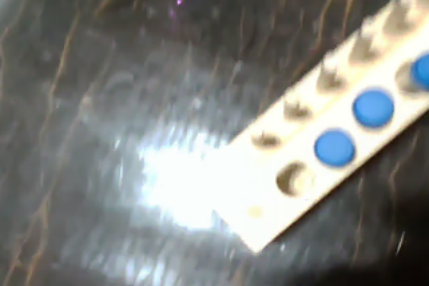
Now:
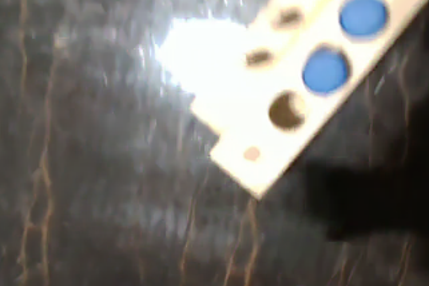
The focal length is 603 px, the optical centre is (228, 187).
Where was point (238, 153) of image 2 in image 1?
[242, 210]
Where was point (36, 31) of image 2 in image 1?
[67, 87]
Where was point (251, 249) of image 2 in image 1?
out of view
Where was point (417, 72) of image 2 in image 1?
[402, 176]
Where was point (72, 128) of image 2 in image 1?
[81, 178]
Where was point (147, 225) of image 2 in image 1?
[134, 278]
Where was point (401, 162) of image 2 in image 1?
[379, 254]
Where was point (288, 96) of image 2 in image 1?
[295, 169]
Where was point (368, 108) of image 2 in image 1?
[359, 201]
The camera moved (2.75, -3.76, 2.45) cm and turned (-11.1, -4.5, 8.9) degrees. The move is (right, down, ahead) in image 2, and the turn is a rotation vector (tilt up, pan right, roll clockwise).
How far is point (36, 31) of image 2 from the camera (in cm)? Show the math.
Match in image 1: (67, 87)
Lens distortion: small
With the camera's turn undone = (67, 87) rotated by (11.1, 4.5, -8.9) degrees = (87, -11)
Shift in x = 87 − 36 = 51 px
Pixels from centre = 87 − 228 = -141 px
Depth = (focal length × move right − pixels from centre × move ahead) / shift = (603 × 2.75 − (-141) × 2.45) / 51 = (1658.25 − (-345.45)) / 51 = 2003.7 / 51 = 39.3 cm
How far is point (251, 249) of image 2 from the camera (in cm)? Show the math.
Match in image 1: out of view, so can't triangulate
Depth by eye ≈ 41.4 cm
